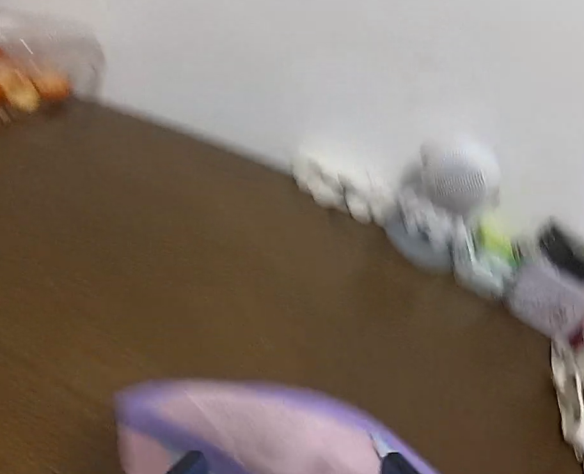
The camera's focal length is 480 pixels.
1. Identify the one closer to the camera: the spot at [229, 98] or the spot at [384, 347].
The spot at [384, 347] is nearer.
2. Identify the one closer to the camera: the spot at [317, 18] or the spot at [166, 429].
The spot at [166, 429] is nearer.
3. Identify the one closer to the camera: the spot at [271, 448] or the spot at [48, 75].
The spot at [271, 448] is nearer.
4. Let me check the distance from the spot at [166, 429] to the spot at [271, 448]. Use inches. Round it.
Approximately 2 in.
